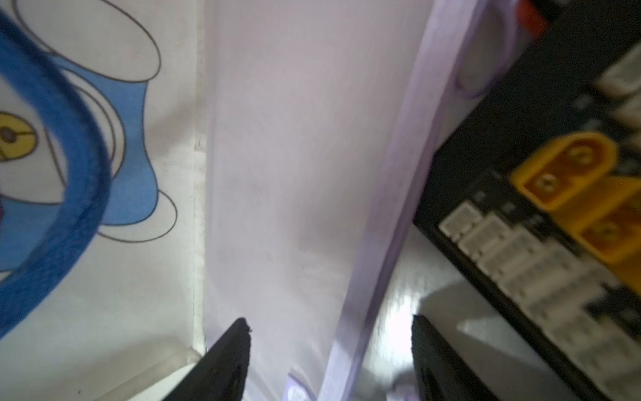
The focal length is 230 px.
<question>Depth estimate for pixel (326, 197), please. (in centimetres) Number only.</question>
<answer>11.3</answer>
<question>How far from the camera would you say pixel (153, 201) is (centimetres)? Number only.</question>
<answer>14.8</answer>
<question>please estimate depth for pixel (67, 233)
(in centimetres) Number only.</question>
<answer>8.0</answer>
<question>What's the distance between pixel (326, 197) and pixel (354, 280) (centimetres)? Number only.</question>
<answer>3.8</answer>
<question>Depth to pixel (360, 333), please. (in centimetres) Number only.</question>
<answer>10.9</answer>
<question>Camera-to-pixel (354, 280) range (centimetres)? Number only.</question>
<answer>10.7</answer>
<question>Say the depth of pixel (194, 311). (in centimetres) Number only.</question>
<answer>18.5</answer>
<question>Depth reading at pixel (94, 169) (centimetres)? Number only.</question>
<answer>7.9</answer>
